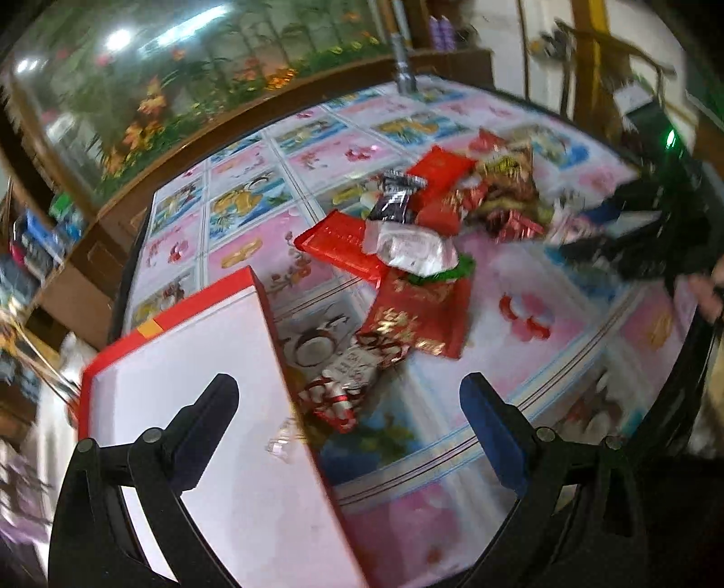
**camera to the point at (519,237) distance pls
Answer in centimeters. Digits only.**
19.7

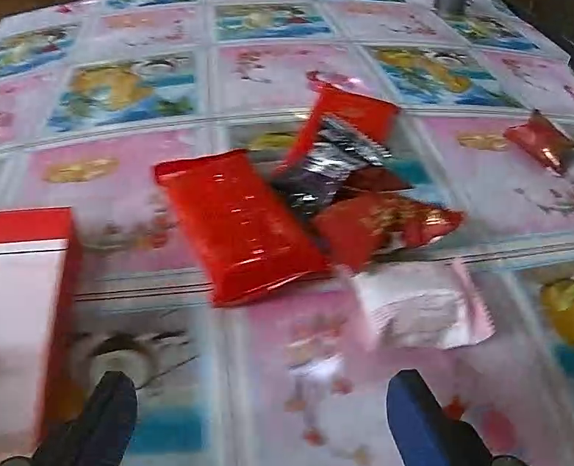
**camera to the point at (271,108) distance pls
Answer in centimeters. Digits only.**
33.1

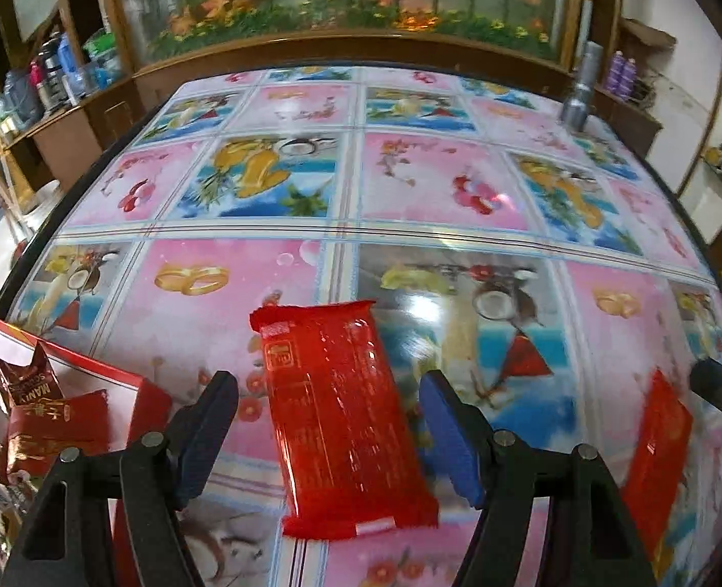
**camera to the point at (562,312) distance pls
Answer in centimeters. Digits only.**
16.4

